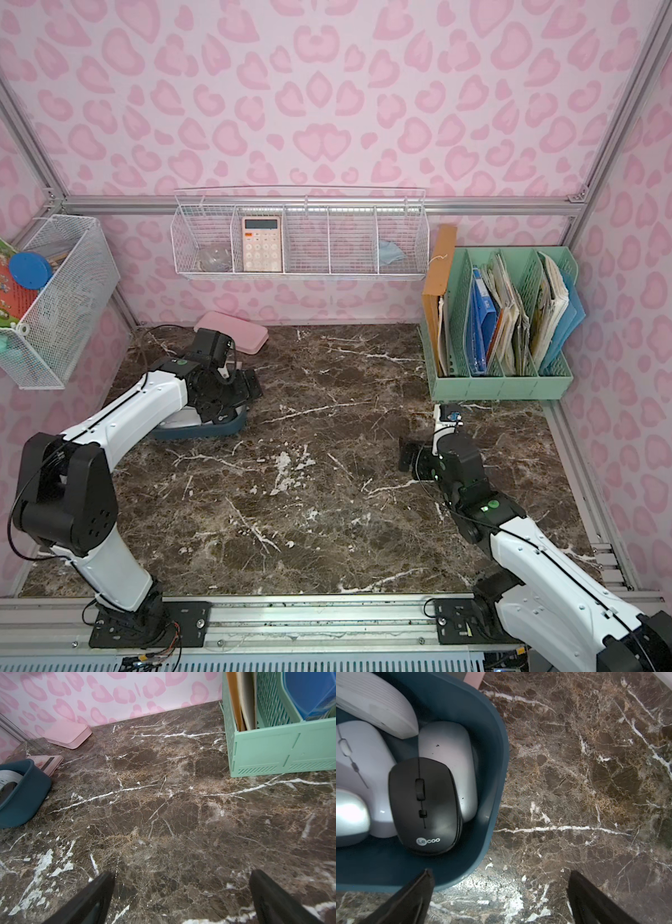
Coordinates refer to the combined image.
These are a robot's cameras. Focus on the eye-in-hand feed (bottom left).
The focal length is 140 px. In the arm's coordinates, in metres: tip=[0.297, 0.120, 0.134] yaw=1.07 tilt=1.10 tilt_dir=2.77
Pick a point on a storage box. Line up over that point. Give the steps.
Storage box: at (23, 794)
Going straight down, the gripper lands at: (202, 893)
Offset right in the image ≈ -0.386 m
Offset up in the image ≈ 0.180 m
Image right, in the arm's axes = (cos(yaw), sin(yaw)) = (cos(1.07), sin(1.07)) = (0.480, 0.877)
Image up, in the arm's axes = (-sin(yaw), cos(yaw)) = (-0.877, 0.480)
Move = offset right · image right + offset up · image up = -0.386 · (0.480, 0.877) + 0.180 · (-0.877, 0.480) = (-0.343, -0.252) m
New position = tip + move = (0.297, 0.120) + (-0.343, -0.252) = (-0.046, -0.132) m
Distance to move = √((-0.343)² + (-0.252)²) = 0.426 m
Lined up to begin with (within 0.02 m)? 0.426 ≥ 0.02, so no
